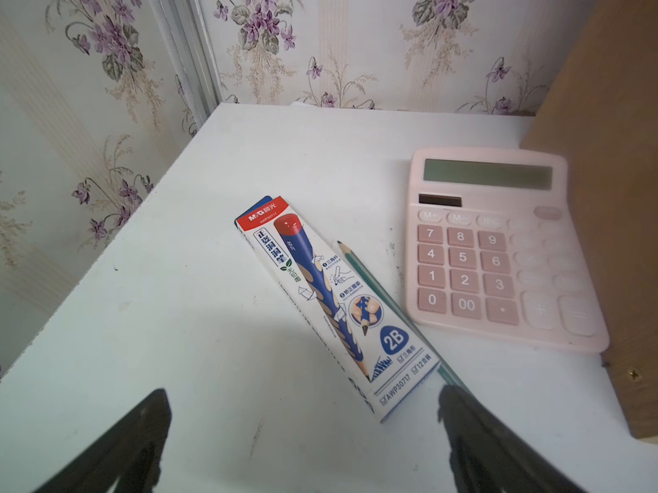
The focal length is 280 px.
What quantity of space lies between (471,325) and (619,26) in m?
0.216

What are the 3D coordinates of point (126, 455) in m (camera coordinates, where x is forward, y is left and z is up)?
(0.068, 0.052, -0.050)

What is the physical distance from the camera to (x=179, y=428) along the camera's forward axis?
6.43 inches

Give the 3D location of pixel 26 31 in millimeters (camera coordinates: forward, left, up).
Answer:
(212, 256, 171)

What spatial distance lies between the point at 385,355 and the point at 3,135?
337 millimetres

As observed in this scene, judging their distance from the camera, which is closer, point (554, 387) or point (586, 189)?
point (554, 387)

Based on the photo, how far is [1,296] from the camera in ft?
0.708

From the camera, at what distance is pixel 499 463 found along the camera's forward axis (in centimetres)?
7.3

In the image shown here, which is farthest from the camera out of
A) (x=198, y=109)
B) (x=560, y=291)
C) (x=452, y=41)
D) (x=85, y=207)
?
(x=198, y=109)

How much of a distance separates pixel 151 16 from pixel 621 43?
1.509 feet

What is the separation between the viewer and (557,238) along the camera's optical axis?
214mm

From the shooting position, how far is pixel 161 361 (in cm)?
18.7

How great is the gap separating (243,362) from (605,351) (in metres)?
0.227

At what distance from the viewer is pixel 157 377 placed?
0.181m

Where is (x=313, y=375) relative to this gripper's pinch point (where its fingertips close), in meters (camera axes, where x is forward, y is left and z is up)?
(0.086, 0.003, -0.029)

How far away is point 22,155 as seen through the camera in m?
0.219

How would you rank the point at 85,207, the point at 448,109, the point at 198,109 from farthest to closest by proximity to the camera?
the point at 198,109
the point at 448,109
the point at 85,207

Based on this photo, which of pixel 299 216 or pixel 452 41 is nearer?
pixel 299 216

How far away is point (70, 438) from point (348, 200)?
26.3 cm

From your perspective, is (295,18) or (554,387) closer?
(554,387)

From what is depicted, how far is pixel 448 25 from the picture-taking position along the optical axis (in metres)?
0.334

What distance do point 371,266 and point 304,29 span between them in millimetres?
317

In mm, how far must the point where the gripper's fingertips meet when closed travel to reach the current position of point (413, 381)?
92

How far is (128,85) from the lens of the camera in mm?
309

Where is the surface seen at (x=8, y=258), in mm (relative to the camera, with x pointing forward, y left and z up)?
(218, 278, -9)

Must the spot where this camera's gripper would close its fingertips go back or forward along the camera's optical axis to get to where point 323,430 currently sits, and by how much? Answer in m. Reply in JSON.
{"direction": "forward", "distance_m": 0.068}

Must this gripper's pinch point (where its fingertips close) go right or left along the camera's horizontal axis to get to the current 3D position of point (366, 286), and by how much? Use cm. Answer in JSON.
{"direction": "right", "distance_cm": 3.4}
